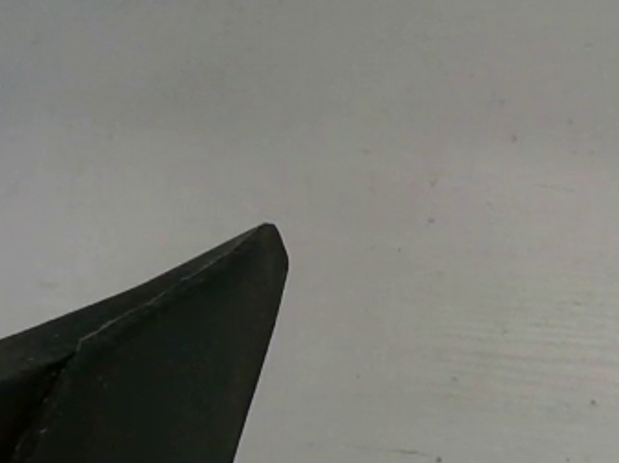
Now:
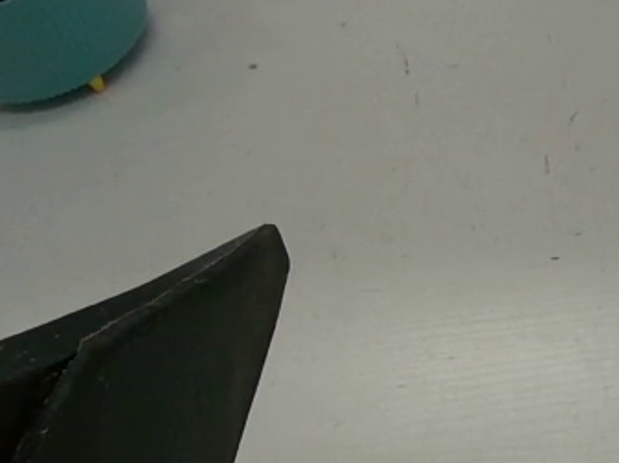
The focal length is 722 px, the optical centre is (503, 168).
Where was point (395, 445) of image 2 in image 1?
[564, 367]
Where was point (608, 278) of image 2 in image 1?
out of view
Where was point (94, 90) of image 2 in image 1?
out of view
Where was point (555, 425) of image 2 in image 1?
out of view
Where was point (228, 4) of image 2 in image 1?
out of view
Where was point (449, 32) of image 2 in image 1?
out of view
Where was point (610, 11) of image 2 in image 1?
out of view
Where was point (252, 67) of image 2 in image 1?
out of view
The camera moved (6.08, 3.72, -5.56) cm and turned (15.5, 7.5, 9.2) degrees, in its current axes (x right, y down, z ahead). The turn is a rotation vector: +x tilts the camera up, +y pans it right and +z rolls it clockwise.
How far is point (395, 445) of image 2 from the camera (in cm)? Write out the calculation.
Same point in image 1: (564, 367)
Lens distortion: small
With the camera's turn undone = (564, 367) rotated by (-15.5, -7.5, -9.2) degrees = (522, 591)
Disparity in y = 591 - 445 = 146 px
Pixels from centre = 591 - 168 = 423 px
Depth = (focal length · move down - pixels from centre · move ahead) / disparity = (722 · 3.72 - 423 · (-5.56)) / 146 = (2685.84 - (-2351.88)) / 146 = 5037.72 / 146 = 34.5 cm
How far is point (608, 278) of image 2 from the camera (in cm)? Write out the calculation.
Same point in image 1: out of view, so can't triangulate
Depth by eye ≈ 40.2 cm
